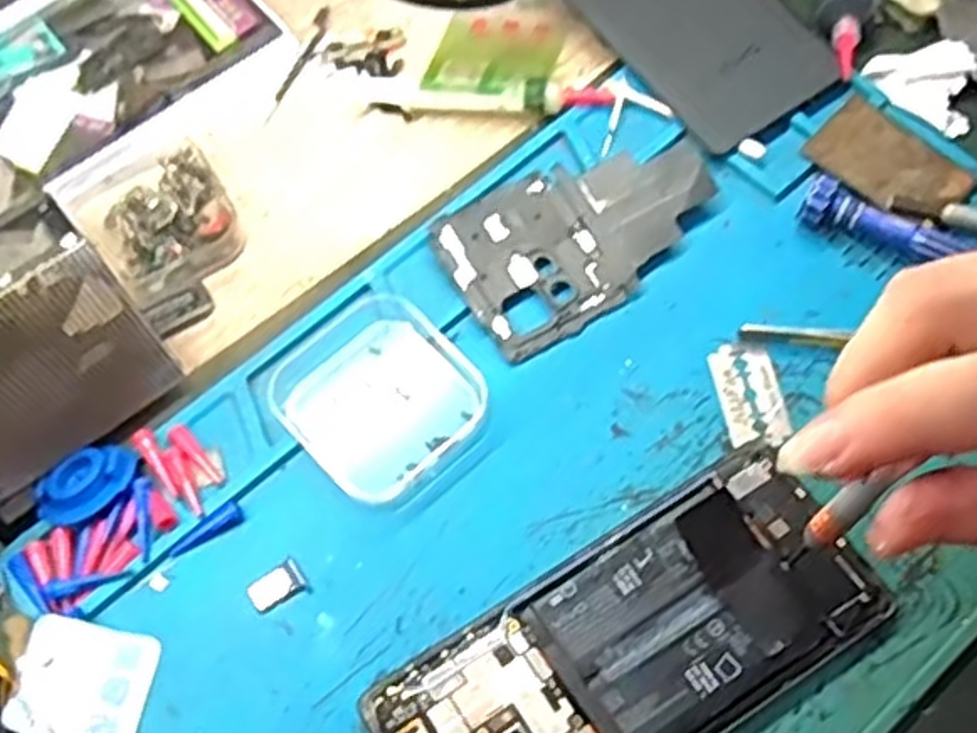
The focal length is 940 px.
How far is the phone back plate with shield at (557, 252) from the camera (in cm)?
36.2
